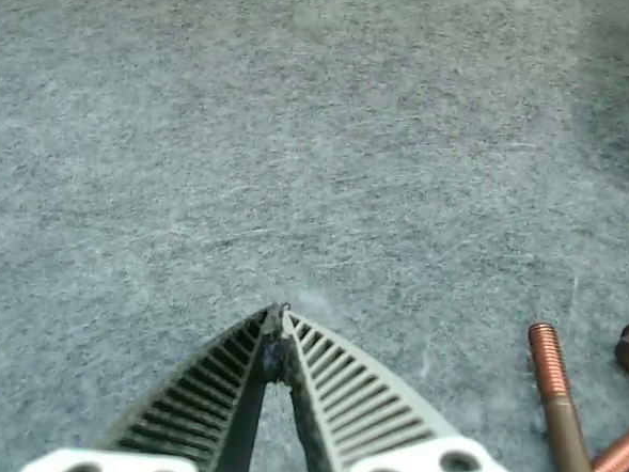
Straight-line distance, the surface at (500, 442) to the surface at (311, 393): 9.9 centimetres.
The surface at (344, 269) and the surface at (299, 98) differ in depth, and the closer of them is the surface at (344, 269).
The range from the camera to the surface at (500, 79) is 25.6 centimetres.
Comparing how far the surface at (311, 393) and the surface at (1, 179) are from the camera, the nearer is the surface at (311, 393).
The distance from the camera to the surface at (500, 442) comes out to 16.2 centimetres.
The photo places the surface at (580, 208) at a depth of 21.1 centimetres.
